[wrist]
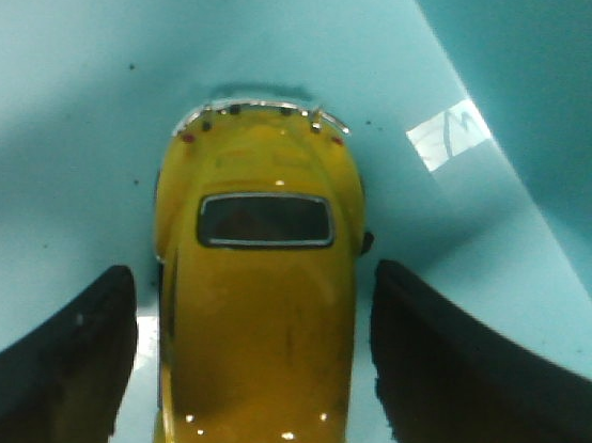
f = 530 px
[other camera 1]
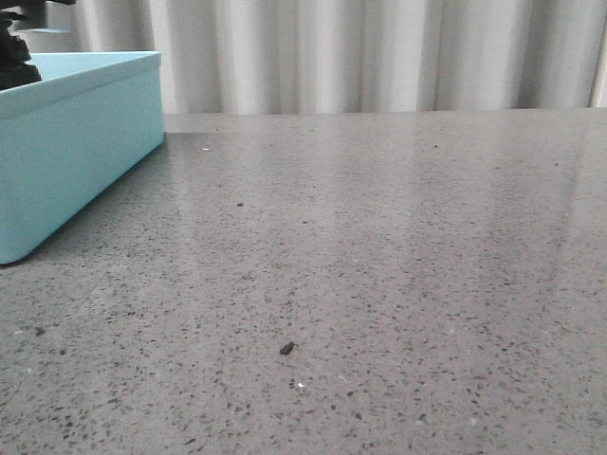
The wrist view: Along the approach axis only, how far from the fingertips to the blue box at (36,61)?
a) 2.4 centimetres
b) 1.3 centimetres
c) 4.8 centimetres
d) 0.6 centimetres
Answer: a
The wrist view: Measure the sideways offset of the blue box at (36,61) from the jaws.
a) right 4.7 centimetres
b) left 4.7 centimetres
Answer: b
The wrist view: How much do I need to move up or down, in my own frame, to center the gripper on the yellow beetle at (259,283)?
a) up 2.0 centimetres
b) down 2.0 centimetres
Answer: a
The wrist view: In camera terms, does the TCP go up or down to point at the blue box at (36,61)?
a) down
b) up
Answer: b
